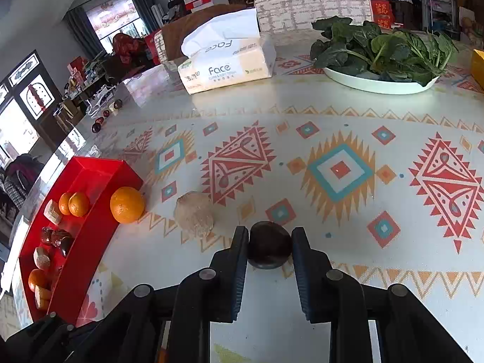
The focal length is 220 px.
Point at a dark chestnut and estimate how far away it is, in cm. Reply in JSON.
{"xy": [269, 249], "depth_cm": 11.6}
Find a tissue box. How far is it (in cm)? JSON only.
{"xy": [230, 62], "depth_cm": 27.2}
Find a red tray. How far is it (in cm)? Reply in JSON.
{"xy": [96, 177], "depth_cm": 25.6}
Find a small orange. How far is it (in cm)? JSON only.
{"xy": [126, 203], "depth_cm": 16.4}
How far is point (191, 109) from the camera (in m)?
0.296
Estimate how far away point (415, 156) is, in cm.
14.8
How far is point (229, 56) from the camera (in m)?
0.266
